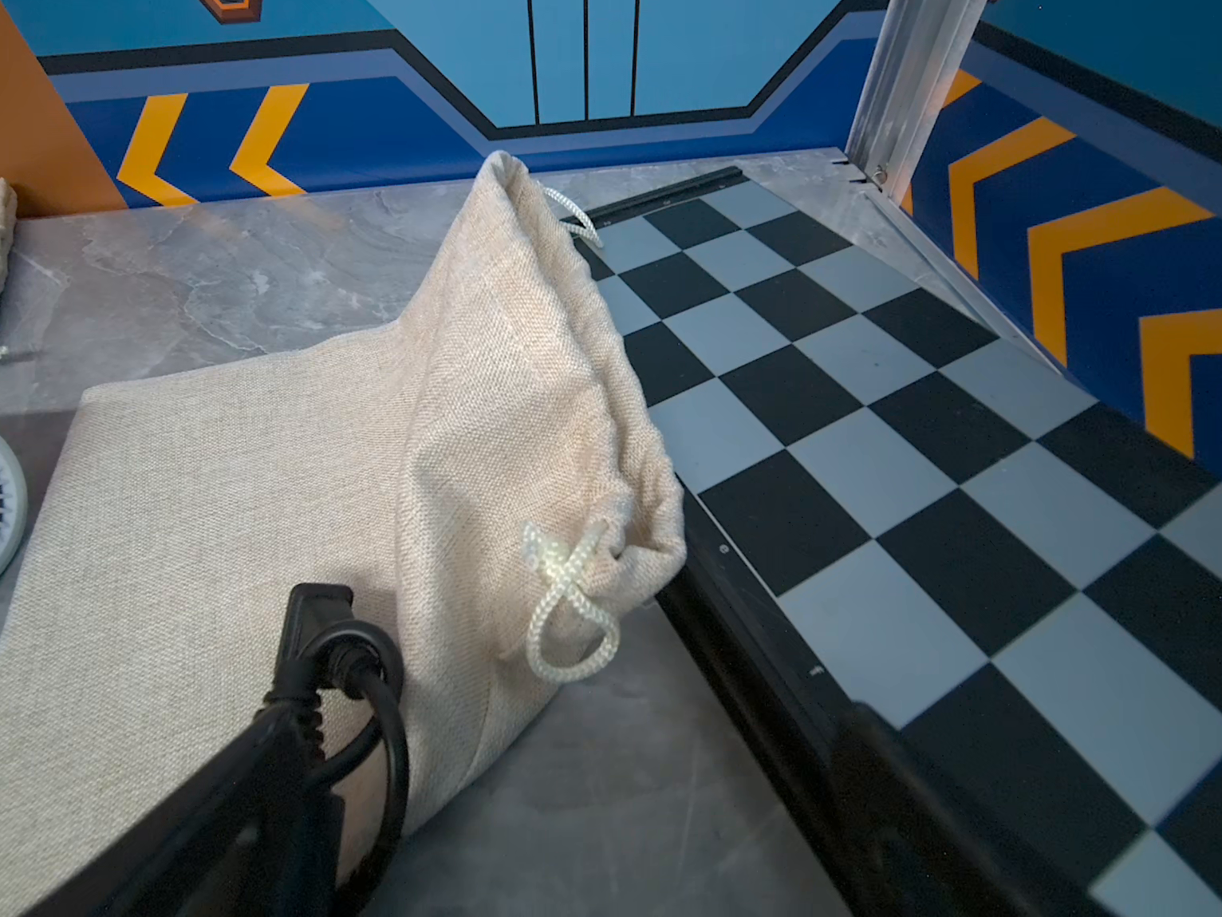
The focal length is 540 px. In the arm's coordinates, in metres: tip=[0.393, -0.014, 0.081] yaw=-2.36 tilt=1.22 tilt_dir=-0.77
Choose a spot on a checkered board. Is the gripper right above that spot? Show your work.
Checkered board: pixel (896, 414)
Where the gripper would land: (577, 812)
Offset right in the image ≈ 0.110 m
Offset up in the image ≈ 0.101 m
Image right, in the arm's axes = (cos(yaw), sin(yaw)) = (cos(-2.36), sin(-2.36)) = (-0.710, -0.704)
Image up, in the arm's axes = (-sin(yaw), cos(yaw)) = (0.704, -0.710)
Move = offset right × image right + offset up × image up = 0.110 × (-0.710, -0.704) + 0.101 × (0.704, -0.710) = (-0.007, -0.149) m
New position = tip + move = (0.393, -0.014) + (-0.007, -0.149) = (0.386, -0.163) m
Length of the move = √((-0.007)² + (-0.149)²) = 0.149 m
Lined up (within 0.02 m)? 0.149 ≥ 0.02, so no
